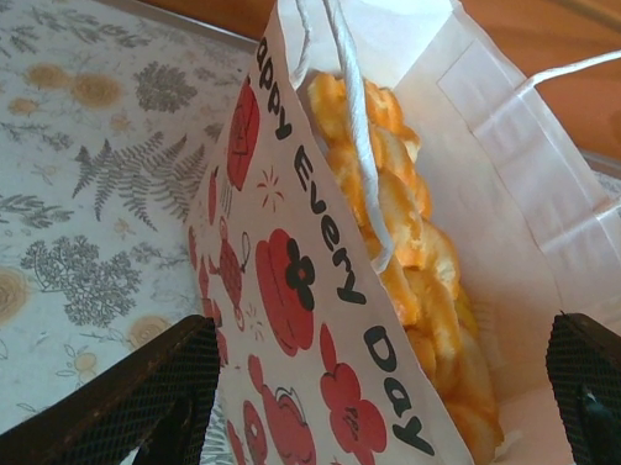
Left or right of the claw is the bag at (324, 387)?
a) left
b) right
a
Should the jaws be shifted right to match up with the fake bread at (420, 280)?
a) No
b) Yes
b
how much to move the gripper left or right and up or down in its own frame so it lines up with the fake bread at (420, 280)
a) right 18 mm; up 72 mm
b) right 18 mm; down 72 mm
b
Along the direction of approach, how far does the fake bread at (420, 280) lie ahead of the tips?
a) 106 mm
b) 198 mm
a
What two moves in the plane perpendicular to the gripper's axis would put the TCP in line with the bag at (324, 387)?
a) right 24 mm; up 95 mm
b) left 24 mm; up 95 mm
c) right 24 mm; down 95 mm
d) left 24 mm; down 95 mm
d
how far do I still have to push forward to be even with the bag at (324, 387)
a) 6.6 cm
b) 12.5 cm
a
